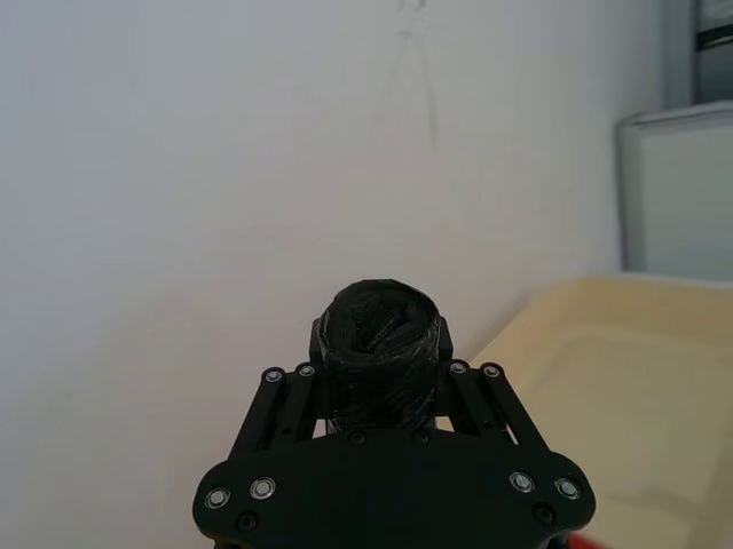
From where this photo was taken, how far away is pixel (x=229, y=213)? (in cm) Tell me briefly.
Close to 31.9 centimeters.
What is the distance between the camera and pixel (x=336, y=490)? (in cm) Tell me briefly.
10.4 centimeters.
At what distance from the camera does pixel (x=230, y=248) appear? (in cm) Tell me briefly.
The depth is 32.4 centimeters.
